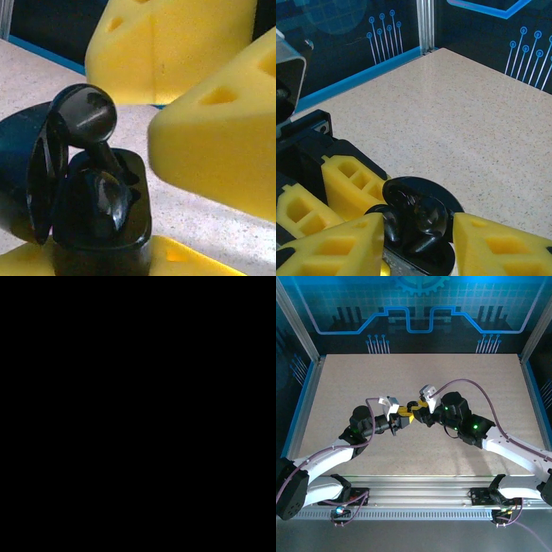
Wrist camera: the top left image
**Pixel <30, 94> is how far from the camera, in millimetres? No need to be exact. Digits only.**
611

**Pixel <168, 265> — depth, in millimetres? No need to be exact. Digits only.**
73

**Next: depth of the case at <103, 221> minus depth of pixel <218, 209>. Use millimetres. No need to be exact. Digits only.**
-441

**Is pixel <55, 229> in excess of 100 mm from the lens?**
no

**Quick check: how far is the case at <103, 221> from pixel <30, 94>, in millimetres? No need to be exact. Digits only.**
579

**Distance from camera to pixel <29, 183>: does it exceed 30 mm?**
yes

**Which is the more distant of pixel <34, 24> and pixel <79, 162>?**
pixel <34, 24>

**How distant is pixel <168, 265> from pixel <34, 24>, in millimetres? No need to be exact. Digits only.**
822

